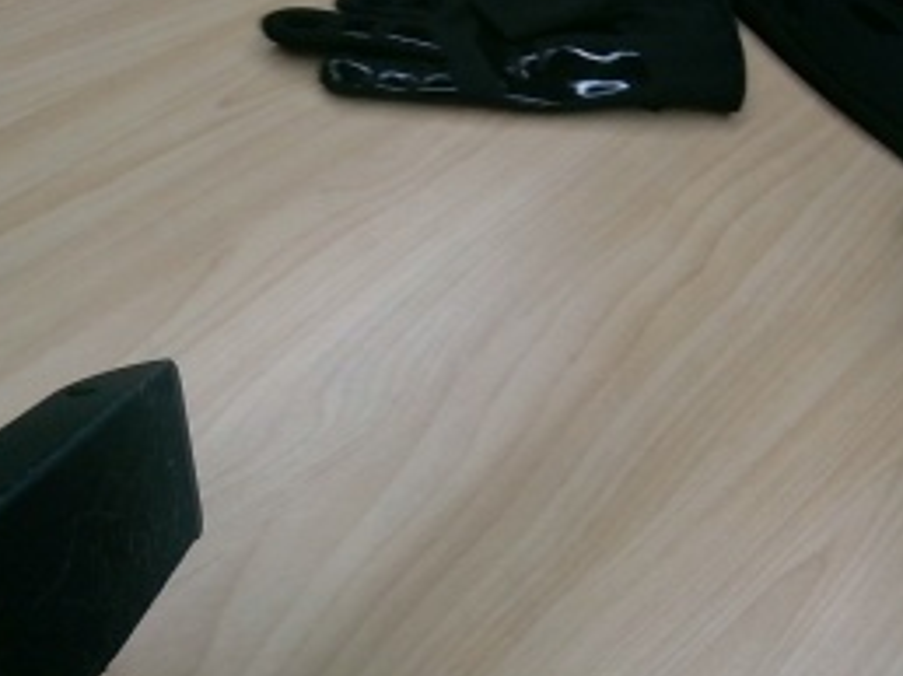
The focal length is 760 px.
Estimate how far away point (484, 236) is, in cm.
30.9
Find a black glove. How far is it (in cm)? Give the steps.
Position in the image: (519, 43)
Opposite edges: (278, 45), (736, 45)
Span in pixels = 736 - 278 = 458 px
Physical span ≈ 20.7 cm
Distance = focal length * physical span / span in pixels = 760 * 20.7 / 458 = 34.3 cm
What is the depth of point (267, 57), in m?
0.337
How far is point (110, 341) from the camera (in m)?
0.266
